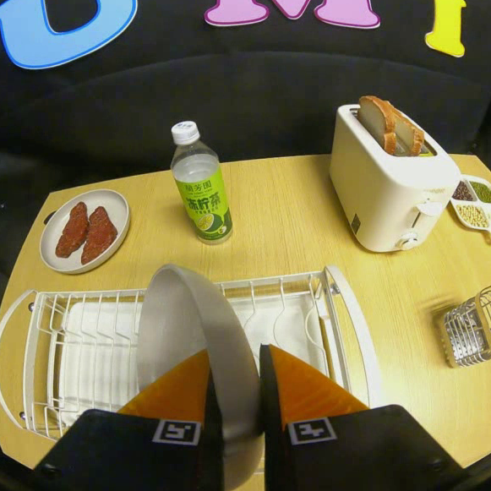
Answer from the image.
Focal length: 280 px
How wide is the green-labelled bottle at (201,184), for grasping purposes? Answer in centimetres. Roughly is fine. roughly 6 cm
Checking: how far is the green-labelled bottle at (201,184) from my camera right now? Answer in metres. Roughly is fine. Maybe 0.32 m.
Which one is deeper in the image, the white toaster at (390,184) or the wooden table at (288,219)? Farther: the wooden table
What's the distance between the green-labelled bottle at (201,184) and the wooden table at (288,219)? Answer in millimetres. I'd say 186 mm.
